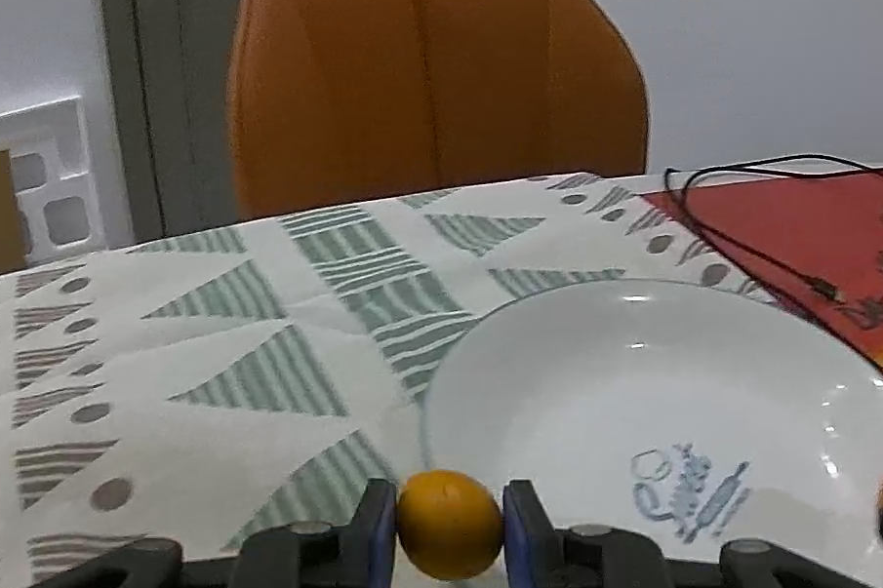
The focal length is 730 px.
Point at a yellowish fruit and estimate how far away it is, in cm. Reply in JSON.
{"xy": [448, 517], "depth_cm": 13.5}
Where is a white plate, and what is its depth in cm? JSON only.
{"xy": [686, 415], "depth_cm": 31.1}
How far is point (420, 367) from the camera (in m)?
0.337
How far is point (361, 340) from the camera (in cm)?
35.2
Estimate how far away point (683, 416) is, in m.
0.310
